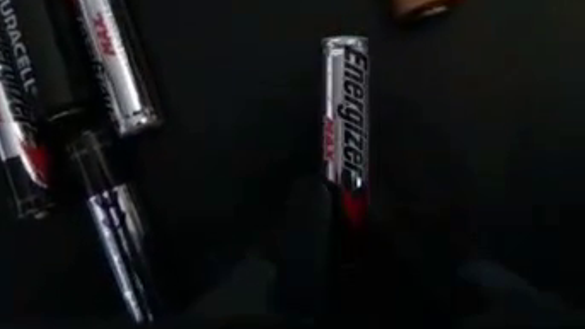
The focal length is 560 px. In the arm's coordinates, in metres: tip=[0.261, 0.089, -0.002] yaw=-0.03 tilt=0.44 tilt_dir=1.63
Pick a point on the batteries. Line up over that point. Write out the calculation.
Batteries: at (65, 51)
Going straight down, the gripper lands at: (340, 201)
Offset right in the picture ≈ -0.054 m
Offset up in the picture ≈ 0.029 m
Picture right, in the arm's axes = (cos(yaw), sin(yaw)) = (cos(-0.03), sin(-0.03)) = (1.000, -0.030)
Picture up, in the arm's axes = (-sin(yaw), cos(yaw)) = (0.030, 1.000)
Move = offset right × picture right + offset up × picture up = -0.054 × (1.000, -0.030) + 0.029 × (0.030, 1.000) = (-0.053, 0.031) m
New position = tip + move = (0.261, 0.089) + (-0.053, 0.031) = (0.208, 0.120) m
Distance to move = √((-0.053)² + 0.031²) = 0.061 m
Lined up before moving (within 0.02 m)? 0.061 ≥ 0.02, so no
